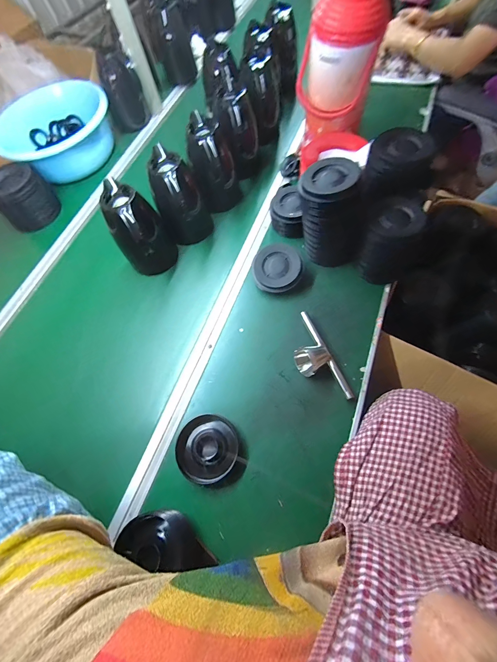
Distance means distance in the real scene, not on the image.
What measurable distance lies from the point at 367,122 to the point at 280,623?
1.328 metres

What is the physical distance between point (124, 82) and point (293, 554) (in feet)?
4.083

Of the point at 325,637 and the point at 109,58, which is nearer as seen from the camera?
the point at 325,637

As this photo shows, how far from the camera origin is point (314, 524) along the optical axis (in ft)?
1.579

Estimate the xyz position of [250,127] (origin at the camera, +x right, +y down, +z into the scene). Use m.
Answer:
(0.004, -0.549, 0.758)

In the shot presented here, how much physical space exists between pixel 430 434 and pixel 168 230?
2.285ft

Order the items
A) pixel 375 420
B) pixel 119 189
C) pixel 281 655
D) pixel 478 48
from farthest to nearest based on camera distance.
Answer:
pixel 478 48, pixel 119 189, pixel 375 420, pixel 281 655

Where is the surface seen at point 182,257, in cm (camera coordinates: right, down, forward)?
(-17.9, -20.1, 76.6)

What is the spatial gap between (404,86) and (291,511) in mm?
1290

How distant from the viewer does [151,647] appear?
0.160m

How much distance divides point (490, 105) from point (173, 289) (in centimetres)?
120.2

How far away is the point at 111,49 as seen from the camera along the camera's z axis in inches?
33.18

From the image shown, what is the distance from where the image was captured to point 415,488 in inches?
16.45

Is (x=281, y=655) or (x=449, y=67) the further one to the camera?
(x=449, y=67)

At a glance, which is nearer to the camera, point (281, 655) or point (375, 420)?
point (281, 655)

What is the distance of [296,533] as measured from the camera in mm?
479

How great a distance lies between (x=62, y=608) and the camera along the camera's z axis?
184mm

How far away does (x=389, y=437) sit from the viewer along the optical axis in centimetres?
46.9

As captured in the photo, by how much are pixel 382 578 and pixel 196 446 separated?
375 mm

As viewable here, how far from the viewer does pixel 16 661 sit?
0.537ft

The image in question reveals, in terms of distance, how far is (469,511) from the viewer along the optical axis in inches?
19.51

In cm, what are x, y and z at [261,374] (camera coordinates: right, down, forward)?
(2.7, 9.3, 59.8)

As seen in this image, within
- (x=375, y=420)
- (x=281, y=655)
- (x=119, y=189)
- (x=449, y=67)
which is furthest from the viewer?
(x=449, y=67)
